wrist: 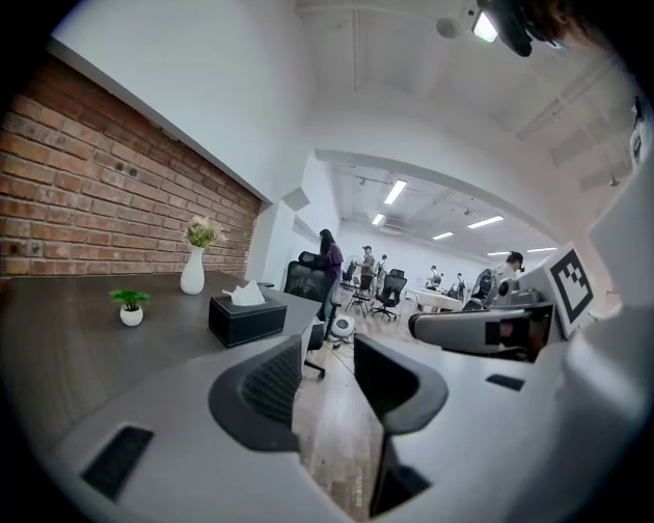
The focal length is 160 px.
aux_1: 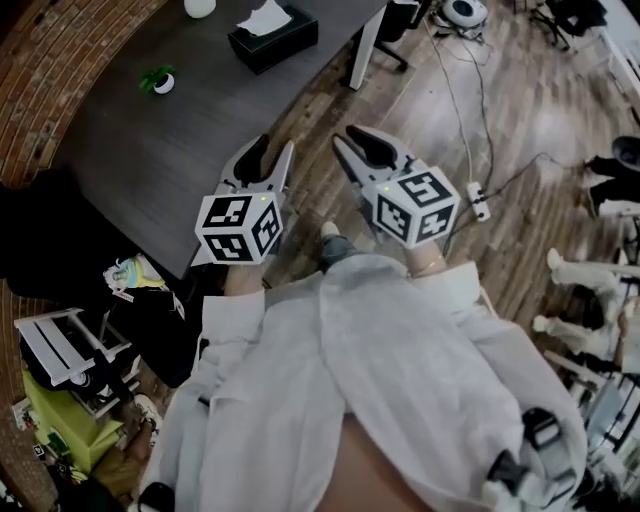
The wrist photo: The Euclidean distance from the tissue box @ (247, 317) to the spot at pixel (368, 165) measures 5.7 feet.
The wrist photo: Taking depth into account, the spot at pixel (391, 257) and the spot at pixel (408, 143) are 11.4 feet apart.
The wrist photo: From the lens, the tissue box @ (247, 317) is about 1.2 feet away.
